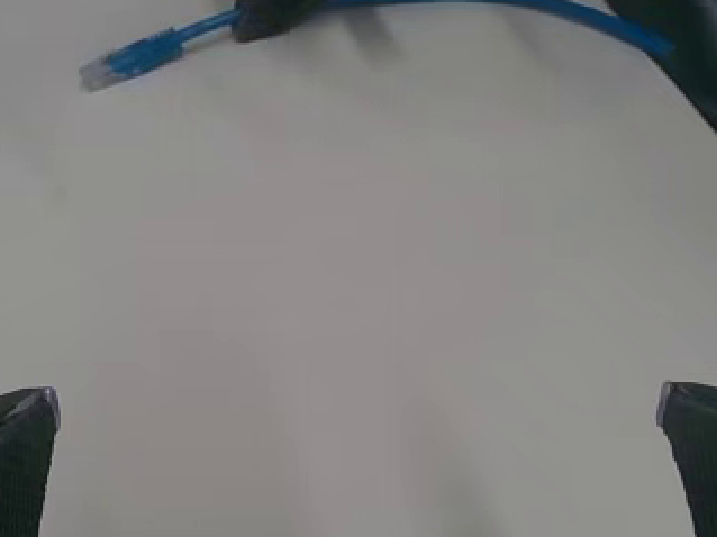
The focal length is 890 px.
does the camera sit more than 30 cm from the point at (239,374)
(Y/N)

N

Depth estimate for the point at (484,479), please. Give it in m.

Roughly 0.205 m.

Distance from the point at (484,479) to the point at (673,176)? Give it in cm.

Just about 13.3 cm.

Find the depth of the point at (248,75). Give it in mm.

The camera is 353 mm from the point at (248,75).

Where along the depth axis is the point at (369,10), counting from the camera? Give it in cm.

Roughly 37.9 cm from the viewpoint.

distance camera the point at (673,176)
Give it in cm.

Roughly 28.8 cm from the viewpoint.

